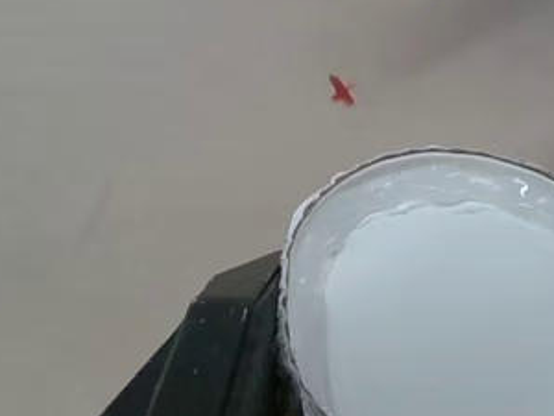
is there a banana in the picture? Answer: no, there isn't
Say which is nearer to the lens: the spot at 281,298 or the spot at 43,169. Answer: That would be the spot at 281,298.
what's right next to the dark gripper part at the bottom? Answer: a round white cup-like object
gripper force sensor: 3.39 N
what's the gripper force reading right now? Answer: the gripper force is 3.39 N.
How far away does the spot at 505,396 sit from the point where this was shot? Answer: 7.9 cm.
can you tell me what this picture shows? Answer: a close-up of a round white cup-like object beside a dark gripper part, with a small red shape on a plain beige-grey surface behind it.
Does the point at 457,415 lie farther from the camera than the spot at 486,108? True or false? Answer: False.
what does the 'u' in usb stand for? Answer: universal
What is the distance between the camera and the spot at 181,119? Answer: Somewhere near 23.5 cm.
